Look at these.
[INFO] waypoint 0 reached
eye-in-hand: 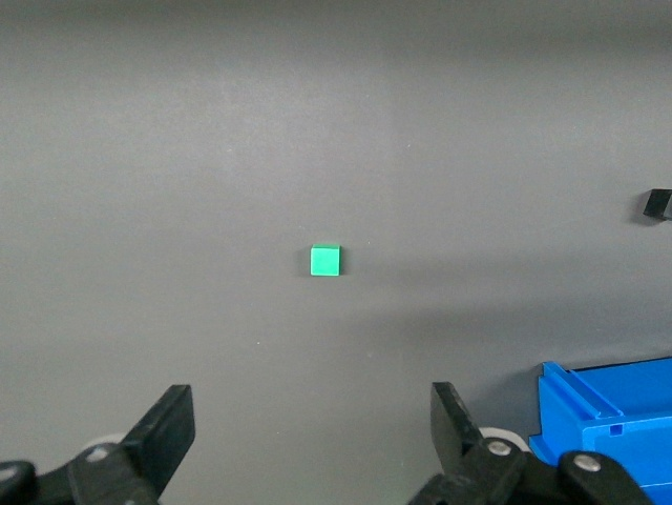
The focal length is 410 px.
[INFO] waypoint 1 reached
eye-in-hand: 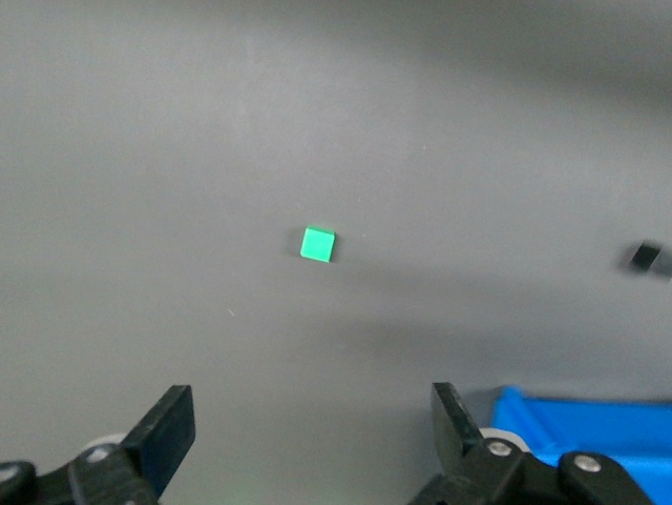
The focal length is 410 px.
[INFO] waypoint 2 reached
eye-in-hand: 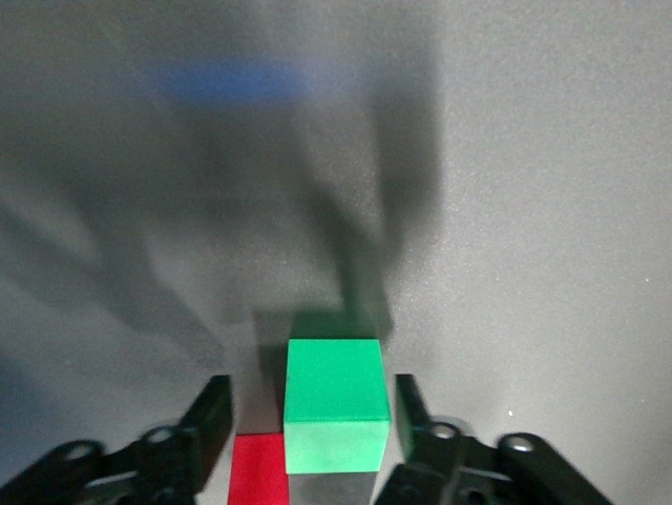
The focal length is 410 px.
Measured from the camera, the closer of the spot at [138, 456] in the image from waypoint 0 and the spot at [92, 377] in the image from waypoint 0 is the spot at [138, 456] in the image from waypoint 0.
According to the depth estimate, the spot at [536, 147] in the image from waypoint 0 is 52.8 centimetres from the camera.
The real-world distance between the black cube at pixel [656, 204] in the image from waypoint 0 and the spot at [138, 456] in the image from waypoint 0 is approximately 64.1 centimetres.
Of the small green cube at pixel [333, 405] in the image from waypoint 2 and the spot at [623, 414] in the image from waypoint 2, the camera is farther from the spot at [623, 414] in the image from waypoint 2.
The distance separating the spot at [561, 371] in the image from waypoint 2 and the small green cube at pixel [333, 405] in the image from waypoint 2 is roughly 11.8 centimetres.
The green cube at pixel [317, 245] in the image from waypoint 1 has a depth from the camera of 53.1 centimetres.
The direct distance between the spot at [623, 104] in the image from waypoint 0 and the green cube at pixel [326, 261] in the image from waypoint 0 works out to 43.2 centimetres.
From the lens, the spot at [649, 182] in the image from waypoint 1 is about 53.3 centimetres away.
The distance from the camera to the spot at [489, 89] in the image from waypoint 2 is 10.7 centimetres.
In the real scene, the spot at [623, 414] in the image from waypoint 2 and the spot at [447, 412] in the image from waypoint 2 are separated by 10.0 centimetres, point to point.
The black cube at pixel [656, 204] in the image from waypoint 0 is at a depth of 52.8 centimetres.
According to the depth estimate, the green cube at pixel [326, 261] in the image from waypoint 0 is 54.3 centimetres from the camera.
